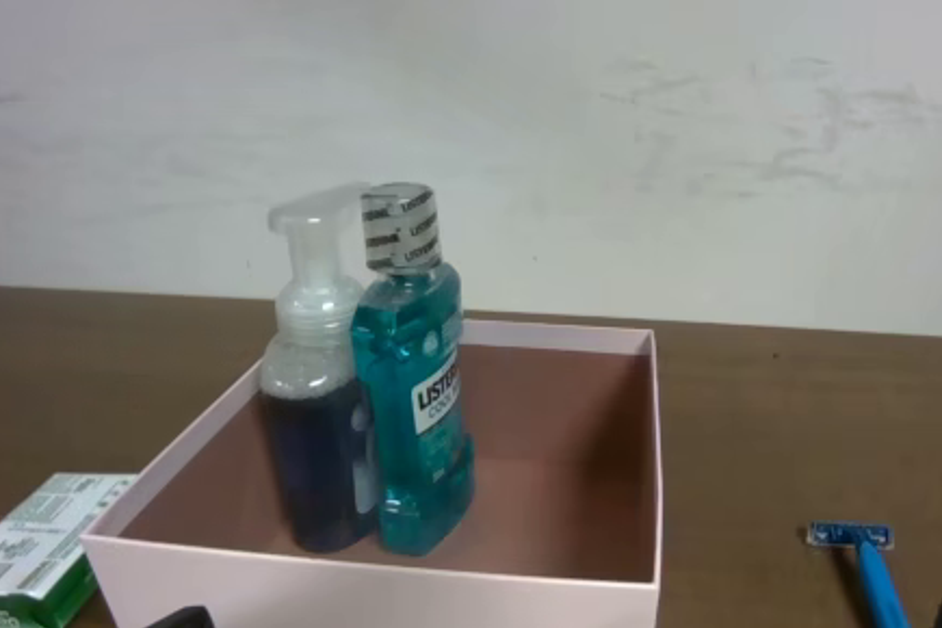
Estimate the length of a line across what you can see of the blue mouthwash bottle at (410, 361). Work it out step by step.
Real size ≈ 17.9 cm
Endpoints: (397, 184), (425, 553)
Apparent size = √((425 − 397)² + (553 − 184)²) = 370 px
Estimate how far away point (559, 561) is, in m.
0.355
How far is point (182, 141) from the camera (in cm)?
59.6
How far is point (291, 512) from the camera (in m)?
0.350
